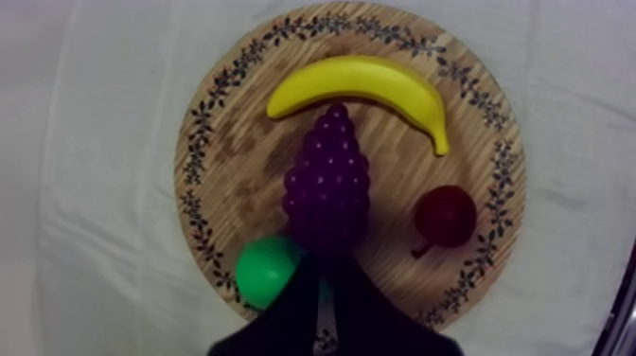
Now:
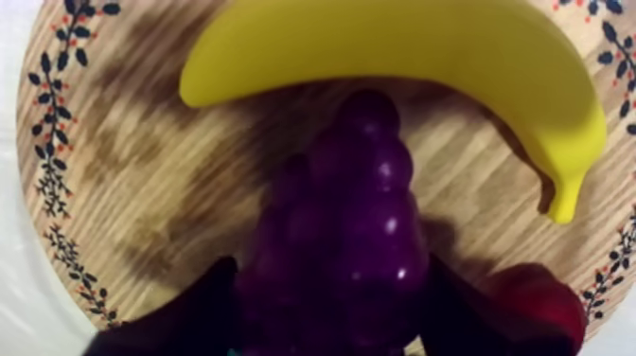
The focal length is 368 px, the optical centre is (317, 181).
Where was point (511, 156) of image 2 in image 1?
[409, 129]
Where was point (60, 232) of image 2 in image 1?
[192, 193]
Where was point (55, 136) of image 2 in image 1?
[201, 140]
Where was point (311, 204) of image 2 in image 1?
[314, 137]
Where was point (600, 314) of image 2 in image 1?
[509, 222]
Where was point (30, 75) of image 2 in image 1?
[192, 111]
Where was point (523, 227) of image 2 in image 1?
[429, 165]
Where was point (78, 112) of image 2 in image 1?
[216, 127]
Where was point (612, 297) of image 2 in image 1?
[513, 207]
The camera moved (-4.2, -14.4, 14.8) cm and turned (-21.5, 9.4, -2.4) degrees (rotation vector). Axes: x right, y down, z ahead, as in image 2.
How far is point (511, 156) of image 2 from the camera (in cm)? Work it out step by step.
Match in image 1: (409, 129)
Lens distortion: too large to triangulate
Estimated depth ≈ 13.0 cm
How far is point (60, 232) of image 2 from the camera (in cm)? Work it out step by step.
Match in image 1: (192, 193)
Lens distortion: too large to triangulate
Estimated depth ≈ 15.5 cm
